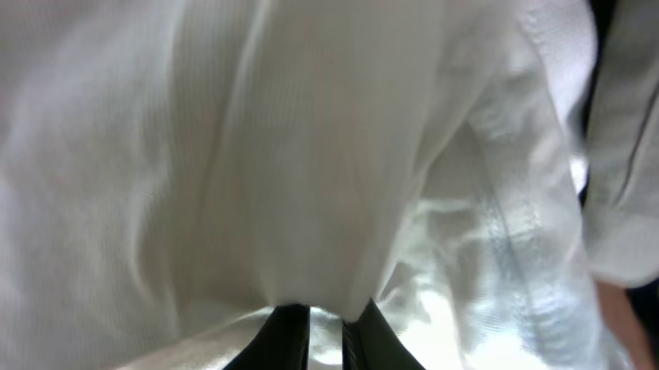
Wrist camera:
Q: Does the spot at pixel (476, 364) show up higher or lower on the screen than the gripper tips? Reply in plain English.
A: In the frame, the spot at pixel (476, 364) appears lower than the gripper tips.
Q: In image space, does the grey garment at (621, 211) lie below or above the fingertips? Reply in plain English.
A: The grey garment at (621, 211) appears above the fingertips in the image.
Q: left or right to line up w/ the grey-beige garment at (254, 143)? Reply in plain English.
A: The grey-beige garment at (254, 143) lies to the gripper's left.
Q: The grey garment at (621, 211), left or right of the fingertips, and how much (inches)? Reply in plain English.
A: For the fingers to line up with the grey garment at (621, 211), the hand should shift 3 in right.
